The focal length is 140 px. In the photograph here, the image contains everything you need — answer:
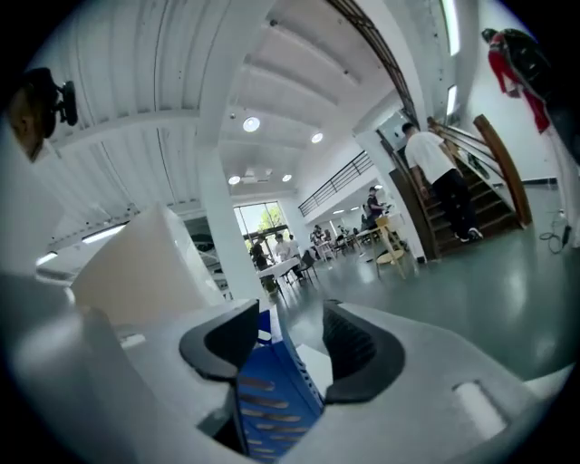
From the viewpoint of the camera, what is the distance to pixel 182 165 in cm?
163.8

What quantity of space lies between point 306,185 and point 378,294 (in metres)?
7.011

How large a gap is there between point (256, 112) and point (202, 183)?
15.566 feet

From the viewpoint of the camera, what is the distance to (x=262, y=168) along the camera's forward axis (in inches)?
249.39

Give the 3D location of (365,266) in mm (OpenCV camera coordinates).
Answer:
(1640, 760, 2761)

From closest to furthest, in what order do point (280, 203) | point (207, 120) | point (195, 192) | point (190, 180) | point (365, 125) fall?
1. point (207, 120)
2. point (190, 180)
3. point (195, 192)
4. point (365, 125)
5. point (280, 203)

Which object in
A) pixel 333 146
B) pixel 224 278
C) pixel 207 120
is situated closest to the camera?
pixel 207 120

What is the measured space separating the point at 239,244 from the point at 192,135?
1560 millimetres

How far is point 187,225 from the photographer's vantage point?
4.451 feet

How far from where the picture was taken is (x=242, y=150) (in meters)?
5.236

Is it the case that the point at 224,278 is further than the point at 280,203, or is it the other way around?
the point at 280,203

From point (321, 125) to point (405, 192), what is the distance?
655.7cm

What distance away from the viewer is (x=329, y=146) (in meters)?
6.005

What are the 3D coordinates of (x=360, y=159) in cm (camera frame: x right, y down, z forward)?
(298.9, -318.6, 516.3)

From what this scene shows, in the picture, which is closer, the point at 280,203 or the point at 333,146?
the point at 333,146

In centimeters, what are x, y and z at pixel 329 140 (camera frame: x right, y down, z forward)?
(188.4, -452.5, 590.7)

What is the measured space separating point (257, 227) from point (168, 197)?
506.1cm

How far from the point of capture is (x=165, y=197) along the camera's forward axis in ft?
6.554

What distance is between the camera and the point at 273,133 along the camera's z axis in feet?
17.333

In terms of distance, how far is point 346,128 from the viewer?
512.3 centimetres

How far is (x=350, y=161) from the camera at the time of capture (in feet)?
17.975

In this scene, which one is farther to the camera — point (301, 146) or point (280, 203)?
point (280, 203)

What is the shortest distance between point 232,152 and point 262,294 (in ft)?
19.593
